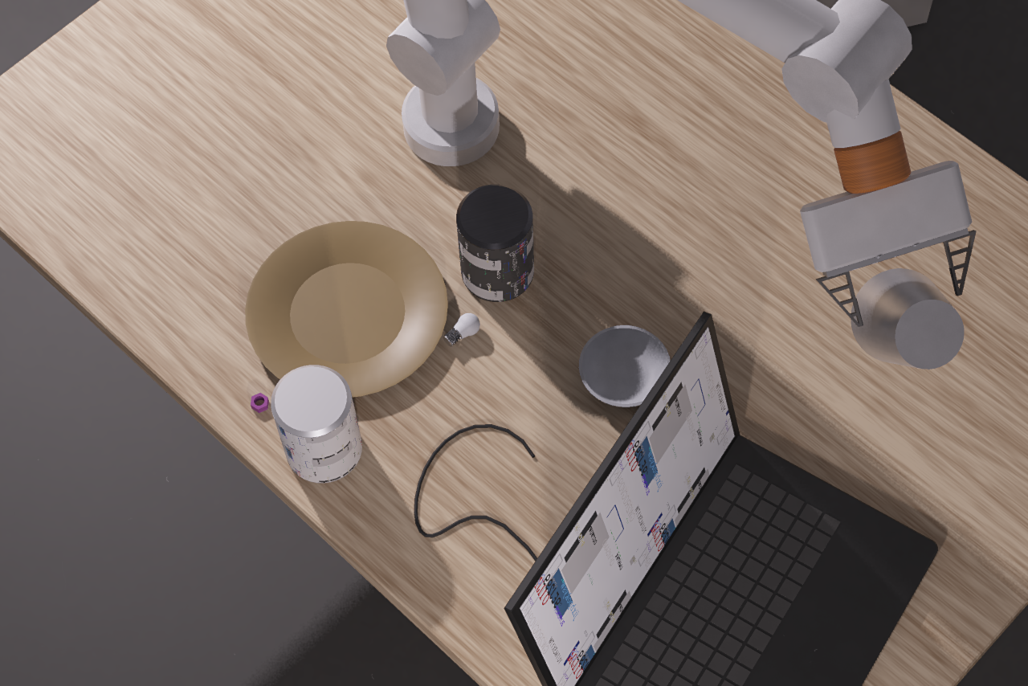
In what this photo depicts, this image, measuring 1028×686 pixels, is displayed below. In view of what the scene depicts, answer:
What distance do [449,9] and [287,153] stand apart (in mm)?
289

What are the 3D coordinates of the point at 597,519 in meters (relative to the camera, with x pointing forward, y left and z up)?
(1.569, -0.070, -0.149)

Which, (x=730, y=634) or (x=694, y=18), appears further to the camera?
(x=694, y=18)

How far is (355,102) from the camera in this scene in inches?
78.08

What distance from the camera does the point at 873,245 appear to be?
1.61m

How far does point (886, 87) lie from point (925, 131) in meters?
0.39

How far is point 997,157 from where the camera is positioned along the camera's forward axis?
2.65 metres

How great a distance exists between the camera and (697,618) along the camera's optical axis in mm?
1688

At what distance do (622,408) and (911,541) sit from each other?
0.986ft

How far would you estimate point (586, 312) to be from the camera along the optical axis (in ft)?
6.09

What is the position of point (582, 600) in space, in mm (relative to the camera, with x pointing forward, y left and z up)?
(1603, -59, -222)

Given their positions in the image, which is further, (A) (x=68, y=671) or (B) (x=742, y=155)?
(A) (x=68, y=671)

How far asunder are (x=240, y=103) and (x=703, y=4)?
2.024ft

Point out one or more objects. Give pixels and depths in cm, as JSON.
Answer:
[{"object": "cup", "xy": [907, 320], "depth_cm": 159.4}, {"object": "laptop", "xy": [712, 557], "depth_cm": 171.6}]

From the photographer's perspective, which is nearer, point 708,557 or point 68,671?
point 708,557

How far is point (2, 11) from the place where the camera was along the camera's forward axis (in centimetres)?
281.1

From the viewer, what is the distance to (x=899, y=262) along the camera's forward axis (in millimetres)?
1875

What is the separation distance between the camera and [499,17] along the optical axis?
2033 millimetres
